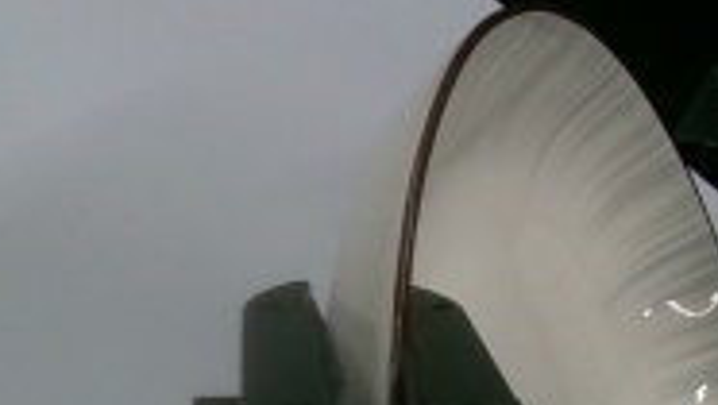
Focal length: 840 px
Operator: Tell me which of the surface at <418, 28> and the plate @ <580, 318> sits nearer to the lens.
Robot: plate @ <580, 318>
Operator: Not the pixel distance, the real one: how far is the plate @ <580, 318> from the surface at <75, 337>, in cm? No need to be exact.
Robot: 14
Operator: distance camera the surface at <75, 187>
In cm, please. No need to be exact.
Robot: 27
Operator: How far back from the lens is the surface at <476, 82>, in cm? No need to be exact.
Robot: 18
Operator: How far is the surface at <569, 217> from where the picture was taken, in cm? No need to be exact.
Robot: 20
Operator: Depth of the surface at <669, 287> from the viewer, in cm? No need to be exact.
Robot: 21
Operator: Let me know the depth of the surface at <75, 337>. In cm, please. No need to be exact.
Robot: 23
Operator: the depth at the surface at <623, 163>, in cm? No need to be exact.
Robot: 21
